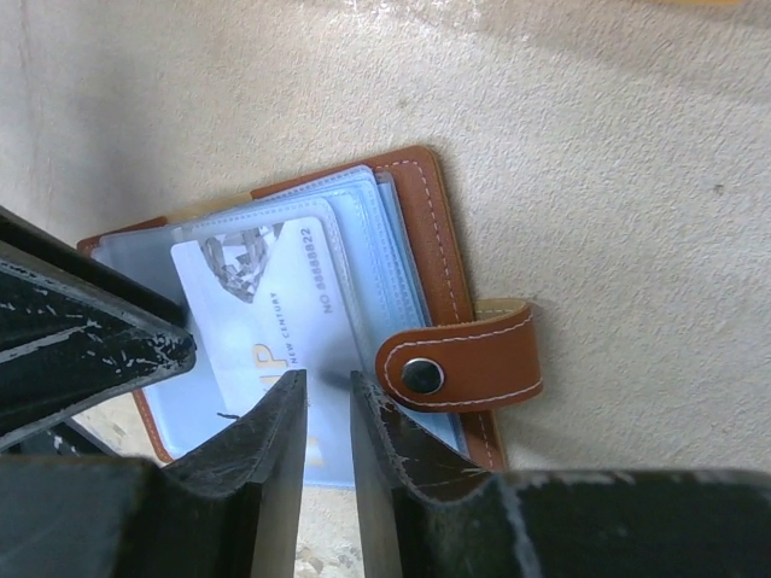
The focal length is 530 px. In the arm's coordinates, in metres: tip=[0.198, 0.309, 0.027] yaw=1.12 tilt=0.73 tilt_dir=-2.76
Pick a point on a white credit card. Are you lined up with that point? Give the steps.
White credit card: pixel (257, 275)
Going straight down, the gripper lands at: (338, 379)
Error right in the image ≈ -0.025 m
Error up in the image ≈ 0.028 m
Image right, in the arm's axes = (cos(yaw), sin(yaw)) = (cos(1.12), sin(1.12)) = (0.436, 0.900)
Image up, in the arm's axes = (-sin(yaw), cos(yaw)) = (-0.900, 0.436)
Move = error right × image right + error up × image up = -0.025 × (0.436, 0.900) + 0.028 × (-0.900, 0.436) = (-0.036, -0.010) m
Target = tip + move = (0.198, 0.309) + (-0.036, -0.010) = (0.162, 0.299) m
Distance to move = √((-0.036)² + (-0.010)²) = 0.037 m
Lined up (within 0.02 m)? 0.037 ≥ 0.02, so no
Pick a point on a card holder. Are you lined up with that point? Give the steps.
Card holder: pixel (460, 366)
Going straight down, the gripper lands at: (338, 379)
Error right in the image ≈ 0.036 m
Error up in the image ≈ 0.015 m
Image right, in the arm's axes = (cos(yaw), sin(yaw)) = (cos(1.12), sin(1.12)) = (0.436, 0.900)
Image up, in the arm's axes = (-sin(yaw), cos(yaw)) = (-0.900, 0.436)
Move = error right × image right + error up × image up = 0.036 × (0.436, 0.900) + 0.015 × (-0.900, 0.436) = (0.002, 0.039) m
Target = tip + move = (0.198, 0.309) + (0.002, 0.039) = (0.200, 0.348) m
Distance to move = √(0.002² + 0.039²) = 0.039 m
Lined up (within 0.02 m)? 0.039 ≥ 0.02, so no
